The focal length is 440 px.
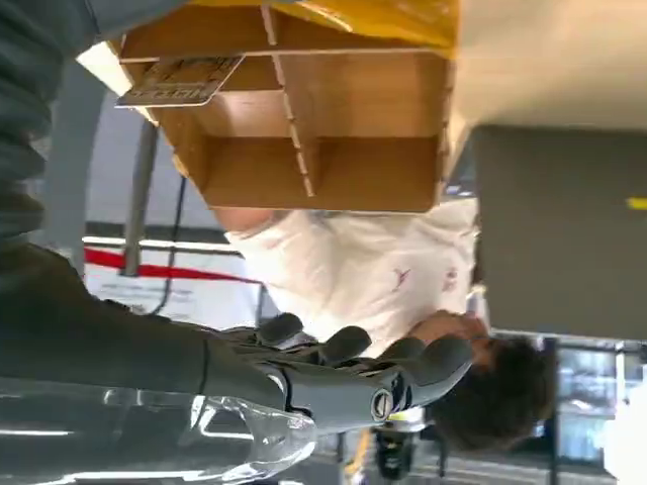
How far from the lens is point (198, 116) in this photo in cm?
36.4

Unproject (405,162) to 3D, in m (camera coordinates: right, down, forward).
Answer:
(0.066, -0.064, 0.346)

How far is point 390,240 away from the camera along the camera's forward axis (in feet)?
2.823

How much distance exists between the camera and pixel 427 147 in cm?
34.5

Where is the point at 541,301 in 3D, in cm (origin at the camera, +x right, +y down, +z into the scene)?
(18.6, 5.1, 36.7)

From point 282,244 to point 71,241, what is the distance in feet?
2.544

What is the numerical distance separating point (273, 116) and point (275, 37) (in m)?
0.110

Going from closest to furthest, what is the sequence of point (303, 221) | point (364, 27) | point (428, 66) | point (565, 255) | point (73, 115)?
1. point (364, 27)
2. point (428, 66)
3. point (565, 255)
4. point (303, 221)
5. point (73, 115)

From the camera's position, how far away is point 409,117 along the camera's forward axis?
333 mm

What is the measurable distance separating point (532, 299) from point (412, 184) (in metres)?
0.147

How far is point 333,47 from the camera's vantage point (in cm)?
23.8

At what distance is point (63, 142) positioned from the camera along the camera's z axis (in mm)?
1235

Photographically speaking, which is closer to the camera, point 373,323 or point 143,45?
point 143,45

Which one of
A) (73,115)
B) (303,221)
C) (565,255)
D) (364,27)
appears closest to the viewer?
(364,27)

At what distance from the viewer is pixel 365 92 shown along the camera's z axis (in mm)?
316

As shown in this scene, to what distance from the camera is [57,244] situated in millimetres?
1212

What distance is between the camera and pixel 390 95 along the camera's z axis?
31.6 cm

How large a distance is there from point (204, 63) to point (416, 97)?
0.149 m

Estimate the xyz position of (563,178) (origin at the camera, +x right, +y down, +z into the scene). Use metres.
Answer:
(0.230, -0.062, 0.411)

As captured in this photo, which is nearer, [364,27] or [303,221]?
[364,27]

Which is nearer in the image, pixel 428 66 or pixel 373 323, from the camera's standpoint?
pixel 428 66

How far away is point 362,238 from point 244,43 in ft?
2.055

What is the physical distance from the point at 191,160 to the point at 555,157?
13.42 inches
